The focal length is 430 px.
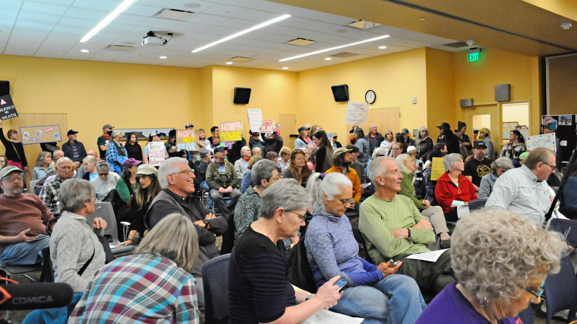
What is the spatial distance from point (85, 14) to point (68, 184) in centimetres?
593

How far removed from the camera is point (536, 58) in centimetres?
1043

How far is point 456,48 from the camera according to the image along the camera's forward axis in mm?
11617

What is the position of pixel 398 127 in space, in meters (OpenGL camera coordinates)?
(3.14, 0.97, -12.12)

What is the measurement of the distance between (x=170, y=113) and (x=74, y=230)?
1134cm

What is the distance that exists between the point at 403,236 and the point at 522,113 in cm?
1196

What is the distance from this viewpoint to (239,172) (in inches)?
313

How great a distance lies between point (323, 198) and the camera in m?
2.70

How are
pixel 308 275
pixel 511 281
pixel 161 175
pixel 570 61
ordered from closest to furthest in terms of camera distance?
pixel 511 281 → pixel 308 275 → pixel 161 175 → pixel 570 61

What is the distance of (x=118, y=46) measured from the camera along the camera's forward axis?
10.4 meters

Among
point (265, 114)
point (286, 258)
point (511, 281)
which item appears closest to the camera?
point (511, 281)

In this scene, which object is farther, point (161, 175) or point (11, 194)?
point (11, 194)

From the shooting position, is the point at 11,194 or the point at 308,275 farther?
the point at 11,194

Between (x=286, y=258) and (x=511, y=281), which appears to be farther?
(x=286, y=258)

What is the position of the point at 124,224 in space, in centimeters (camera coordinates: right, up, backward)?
(-165, -63, -428)

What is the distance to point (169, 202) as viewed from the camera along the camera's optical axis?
3.04 metres

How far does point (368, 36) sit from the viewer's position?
985cm

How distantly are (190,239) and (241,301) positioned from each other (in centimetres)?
41

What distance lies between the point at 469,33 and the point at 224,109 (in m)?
7.94

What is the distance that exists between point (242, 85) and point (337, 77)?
3140 millimetres

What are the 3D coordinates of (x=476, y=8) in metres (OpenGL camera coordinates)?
(2.72, 2.21, -6.13)

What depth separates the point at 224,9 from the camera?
24.7ft

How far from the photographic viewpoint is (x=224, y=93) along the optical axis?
13.6m
